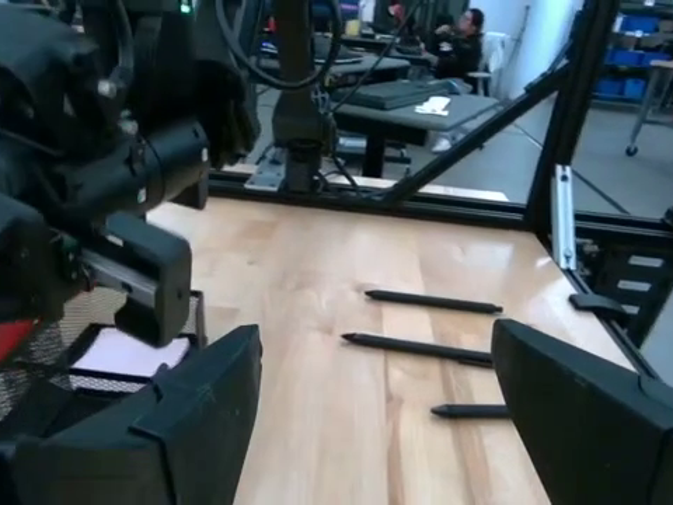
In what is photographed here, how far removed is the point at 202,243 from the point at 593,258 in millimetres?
573

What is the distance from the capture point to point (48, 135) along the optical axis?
173mm

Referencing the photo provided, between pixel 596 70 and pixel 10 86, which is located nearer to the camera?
pixel 10 86

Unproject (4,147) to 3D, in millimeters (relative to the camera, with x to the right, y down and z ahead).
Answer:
(-135, -43, 182)

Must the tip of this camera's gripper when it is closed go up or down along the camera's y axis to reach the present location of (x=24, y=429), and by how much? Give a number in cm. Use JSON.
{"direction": "down", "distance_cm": 7.5}

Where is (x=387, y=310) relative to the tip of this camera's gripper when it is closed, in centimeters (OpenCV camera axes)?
(4.2, 3.9, 35.0)

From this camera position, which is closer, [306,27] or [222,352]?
[222,352]

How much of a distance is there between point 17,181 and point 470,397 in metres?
0.328

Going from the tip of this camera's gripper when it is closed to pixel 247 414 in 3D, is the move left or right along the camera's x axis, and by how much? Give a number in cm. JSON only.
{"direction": "left", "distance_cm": 2.8}

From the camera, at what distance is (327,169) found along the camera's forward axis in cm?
74.5

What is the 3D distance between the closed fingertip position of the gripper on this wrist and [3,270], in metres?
0.148

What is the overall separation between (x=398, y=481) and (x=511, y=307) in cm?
26.4

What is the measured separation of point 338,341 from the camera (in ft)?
1.339

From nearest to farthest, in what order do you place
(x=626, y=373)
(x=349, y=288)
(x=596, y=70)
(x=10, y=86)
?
(x=626, y=373) < (x=10, y=86) < (x=349, y=288) < (x=596, y=70)

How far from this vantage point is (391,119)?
3.527ft

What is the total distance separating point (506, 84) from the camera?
14.880ft

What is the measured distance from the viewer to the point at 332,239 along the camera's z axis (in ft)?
1.958

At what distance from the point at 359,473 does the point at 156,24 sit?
0.279 metres

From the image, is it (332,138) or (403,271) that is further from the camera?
(332,138)

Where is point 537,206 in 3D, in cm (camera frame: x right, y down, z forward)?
(29.3, -6.6, 66.1)

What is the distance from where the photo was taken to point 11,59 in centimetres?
15.7

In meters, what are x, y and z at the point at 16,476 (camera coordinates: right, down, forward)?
(-0.026, 0.018, 0.036)

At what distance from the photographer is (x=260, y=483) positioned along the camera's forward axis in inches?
10.86

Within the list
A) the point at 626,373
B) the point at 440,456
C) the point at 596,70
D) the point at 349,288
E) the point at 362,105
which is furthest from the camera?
the point at 362,105

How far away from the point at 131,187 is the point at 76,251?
0.038 meters

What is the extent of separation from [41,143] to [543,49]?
4.983 metres

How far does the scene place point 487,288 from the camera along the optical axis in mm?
520
